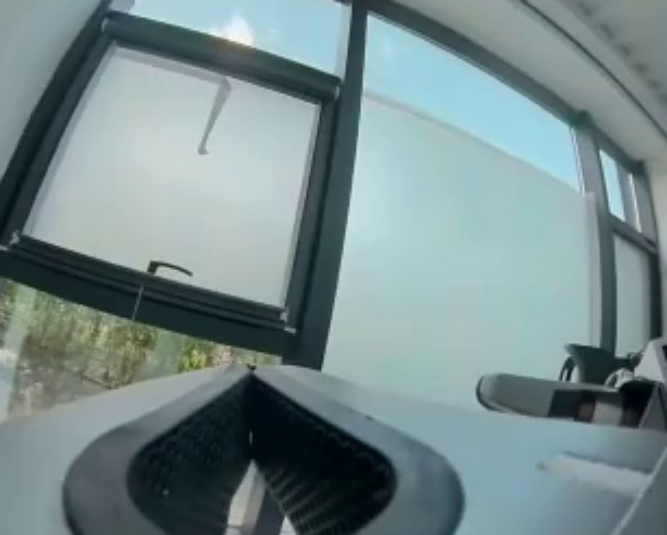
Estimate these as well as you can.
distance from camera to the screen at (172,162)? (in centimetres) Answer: 84.9 centimetres
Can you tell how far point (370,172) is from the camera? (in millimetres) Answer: 1134 millimetres
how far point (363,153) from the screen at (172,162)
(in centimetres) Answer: 65.8 centimetres
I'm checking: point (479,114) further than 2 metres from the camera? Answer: Nope
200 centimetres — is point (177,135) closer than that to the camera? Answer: Yep
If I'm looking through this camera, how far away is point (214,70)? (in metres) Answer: 0.914 metres
